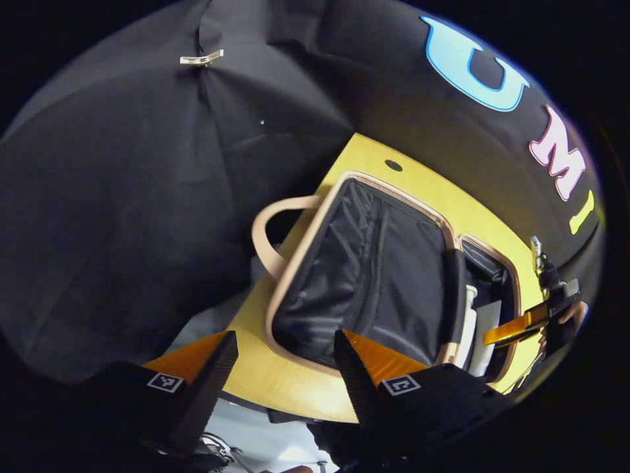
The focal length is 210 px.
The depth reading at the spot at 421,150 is 55.1 cm.
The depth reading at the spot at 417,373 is 7.3 cm.
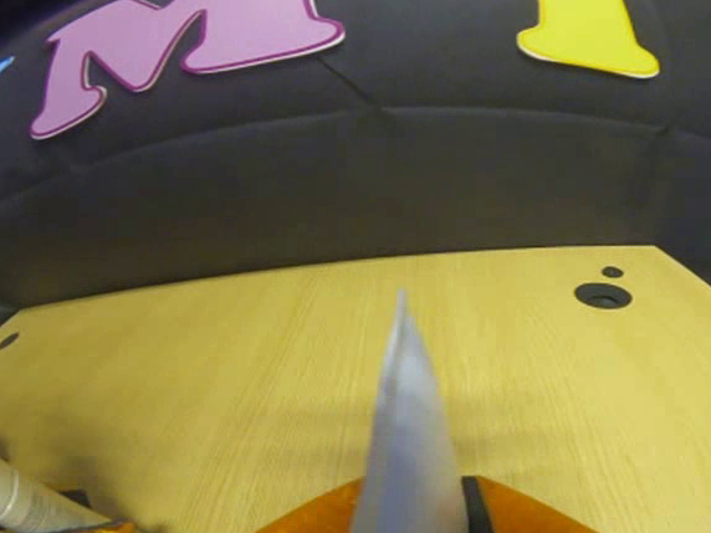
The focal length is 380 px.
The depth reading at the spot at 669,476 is 12.4 cm.
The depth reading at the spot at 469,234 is 46.9 cm.
